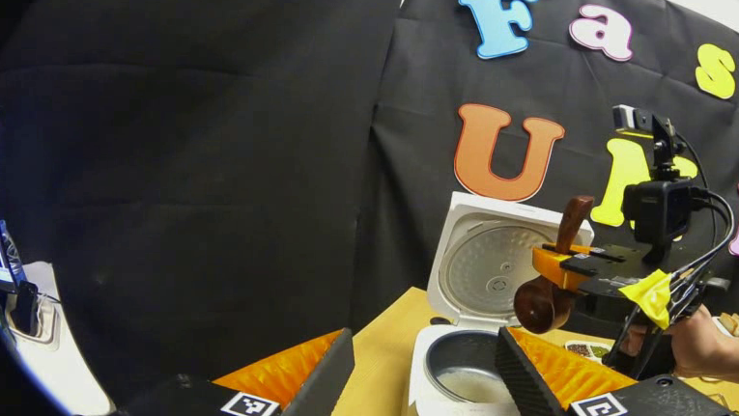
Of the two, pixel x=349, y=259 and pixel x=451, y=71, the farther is pixel x=349, y=259.
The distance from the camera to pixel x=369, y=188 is 0.932m.
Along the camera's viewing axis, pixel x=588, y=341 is 0.576m out.
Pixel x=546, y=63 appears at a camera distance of 0.697m.
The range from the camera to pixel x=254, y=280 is 0.746m.
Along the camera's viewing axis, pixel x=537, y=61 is 0.707m out.
